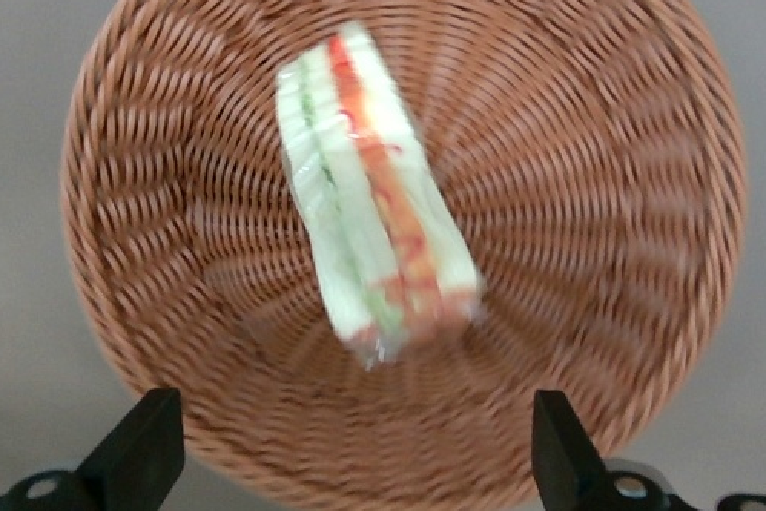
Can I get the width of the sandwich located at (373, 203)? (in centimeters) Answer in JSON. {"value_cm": 4.8}
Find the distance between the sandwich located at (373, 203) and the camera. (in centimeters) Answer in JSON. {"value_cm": 19.8}
